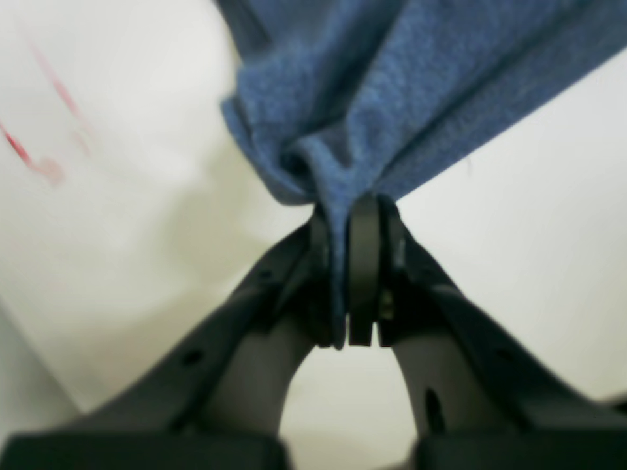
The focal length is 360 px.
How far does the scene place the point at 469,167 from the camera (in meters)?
0.195

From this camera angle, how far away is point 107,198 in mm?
315

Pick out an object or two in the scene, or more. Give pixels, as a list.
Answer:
- blue cloth (372, 85)

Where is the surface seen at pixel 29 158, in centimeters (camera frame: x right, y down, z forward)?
(-24.9, -6.8, 34.1)

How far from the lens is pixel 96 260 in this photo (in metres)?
0.341

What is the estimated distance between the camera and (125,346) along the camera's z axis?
0.356 metres

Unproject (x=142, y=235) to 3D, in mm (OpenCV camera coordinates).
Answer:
(-140, 0, 311)

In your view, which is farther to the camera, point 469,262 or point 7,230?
point 7,230

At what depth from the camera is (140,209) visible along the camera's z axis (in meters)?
0.304

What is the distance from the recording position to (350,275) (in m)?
0.091

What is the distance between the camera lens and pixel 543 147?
0.585 feet

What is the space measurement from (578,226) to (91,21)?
14.11 inches

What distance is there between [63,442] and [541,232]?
8.47 inches

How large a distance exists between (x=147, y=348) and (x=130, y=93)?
220mm

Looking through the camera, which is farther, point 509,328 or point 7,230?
point 7,230

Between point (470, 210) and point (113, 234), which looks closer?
point (470, 210)

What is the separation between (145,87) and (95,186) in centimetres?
10.1

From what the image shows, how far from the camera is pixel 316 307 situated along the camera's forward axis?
95mm
